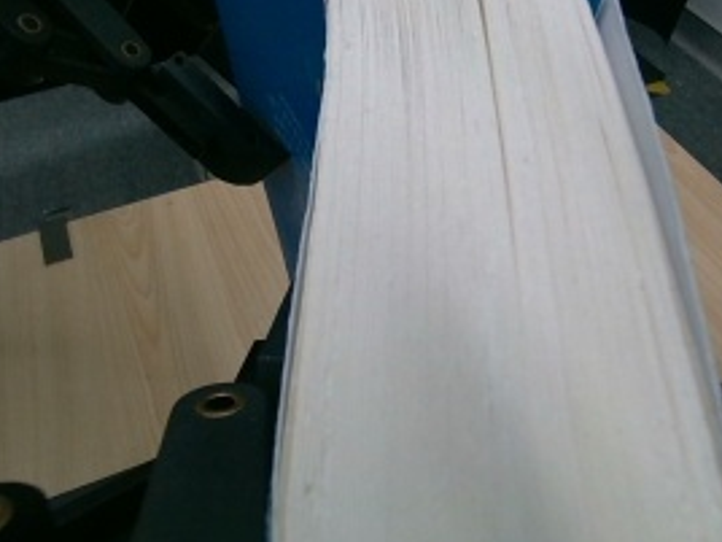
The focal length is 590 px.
What distance separates the point at <655, 516> from the point at <243, 111>? (Unit: cm) Answer in a sentence.
The 3D distance between the point at <655, 516> and the point at <243, 111> comes to 14.3 cm.

What distance separates the point at <604, 448> from the point at <6, 333>? (Unit: cm) Answer in a sentence.
The 3D distance between the point at <604, 448> and the point at <6, 333> comes to 45.4 cm.

What distance separates the point at <297, 36> from the point at <405, 206>? (Unit: cm) Answer in a sentence.
The 3D distance between the point at <297, 36> and the point at <405, 206> comes to 7.9 cm.

How far away does the point at <297, 36> sit from the point where this was shot? (Unit: cm) Answer in a sentence.
The camera is separated from the point at <297, 36> by 13.7 cm.

